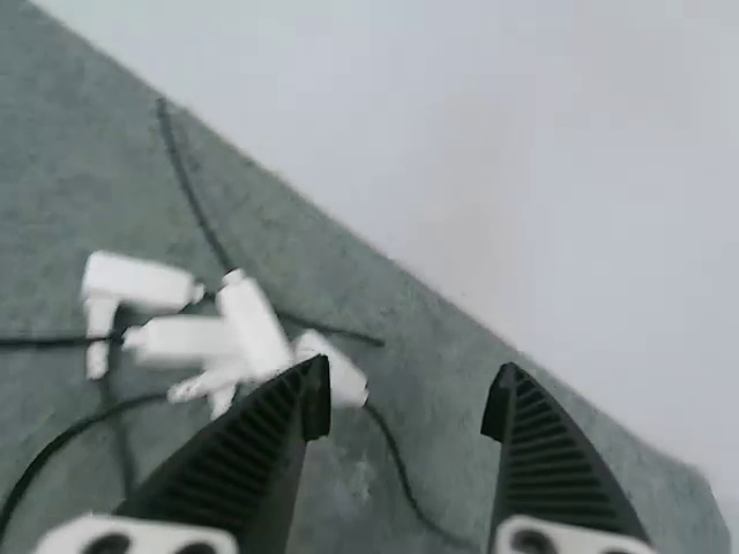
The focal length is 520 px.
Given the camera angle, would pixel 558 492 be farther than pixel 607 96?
No

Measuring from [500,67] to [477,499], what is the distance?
28.5 centimetres

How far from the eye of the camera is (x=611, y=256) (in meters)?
0.353

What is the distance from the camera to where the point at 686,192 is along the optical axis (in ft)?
0.989

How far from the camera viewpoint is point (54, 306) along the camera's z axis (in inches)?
10.39

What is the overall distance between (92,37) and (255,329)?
219 millimetres

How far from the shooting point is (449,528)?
0.349 m

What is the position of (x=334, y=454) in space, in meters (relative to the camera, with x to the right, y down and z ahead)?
(-0.029, 0.109, 0.321)

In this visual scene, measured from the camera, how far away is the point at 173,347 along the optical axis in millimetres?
266

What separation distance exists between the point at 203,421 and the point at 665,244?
299mm

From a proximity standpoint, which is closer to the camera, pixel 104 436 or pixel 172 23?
pixel 104 436

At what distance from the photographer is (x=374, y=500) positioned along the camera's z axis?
325mm

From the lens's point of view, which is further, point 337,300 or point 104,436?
point 337,300

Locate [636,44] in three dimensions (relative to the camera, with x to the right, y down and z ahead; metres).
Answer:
(0.122, -0.112, 0.251)

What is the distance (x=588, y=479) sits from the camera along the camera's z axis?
0.282 ft

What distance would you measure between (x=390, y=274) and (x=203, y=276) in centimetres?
14.2

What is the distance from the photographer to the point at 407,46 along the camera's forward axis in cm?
28.3
